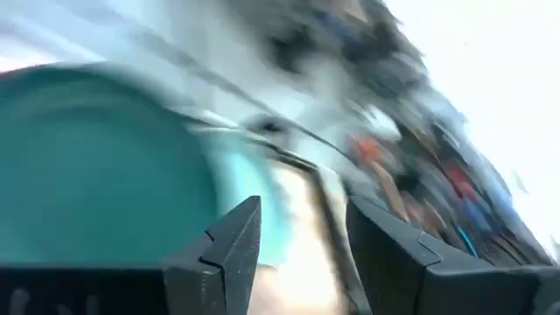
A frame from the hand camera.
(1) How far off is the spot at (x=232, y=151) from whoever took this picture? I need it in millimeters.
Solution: 432 mm.
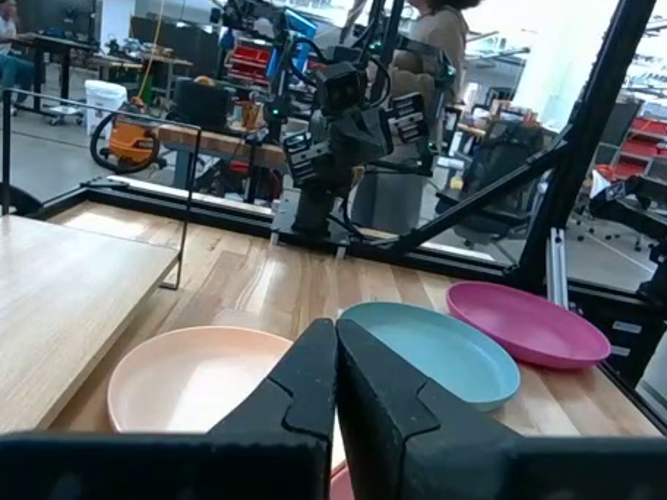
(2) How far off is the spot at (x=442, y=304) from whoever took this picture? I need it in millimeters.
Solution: 678 mm.
